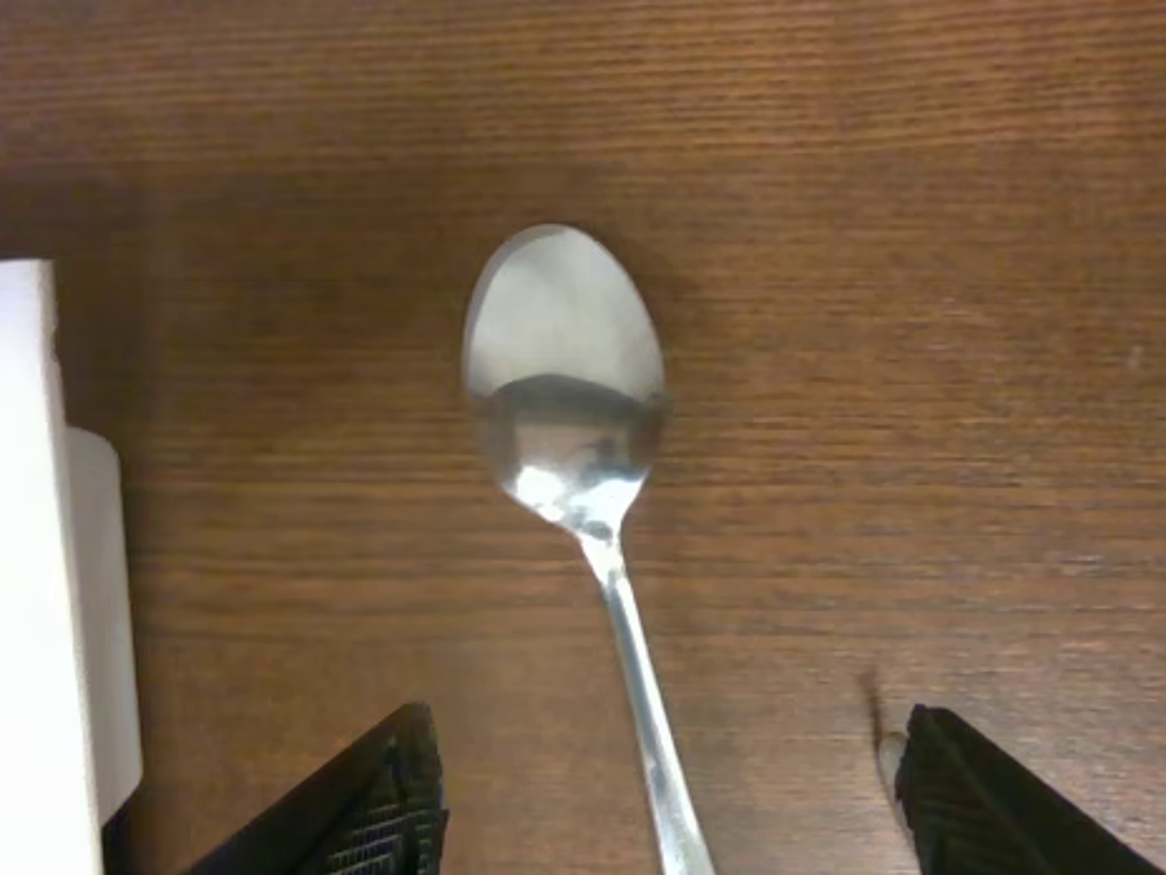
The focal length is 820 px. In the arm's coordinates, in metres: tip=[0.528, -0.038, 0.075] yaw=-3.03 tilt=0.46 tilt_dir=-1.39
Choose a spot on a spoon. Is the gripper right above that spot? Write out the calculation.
Spoon: at (559, 353)
Spot straight below the gripper: (681, 621)
Gap right in the image ≈ -0.025 m
Gap up in the image ≈ 0.057 m
Image right, in the arm's axes = (cos(yaw), sin(yaw)) = (cos(-3.03), sin(-3.03)) = (-0.994, -0.111)
Image up, in the arm's axes = (-sin(yaw), cos(yaw)) = (0.111, -0.994)
Move = gap right × image right + gap up × image up = -0.025 × (-0.994, -0.111) + 0.057 × (0.111, -0.994) = (0.031, -0.054) m
Goal = tip + move = (0.528, -0.038) + (0.031, -0.054) = (0.559, -0.092) m
Length of the move = √(0.031² + (-0.054)²) = 0.062 m
Lined up (within 0.02 m)? 0.062 ≥ 0.02, so no
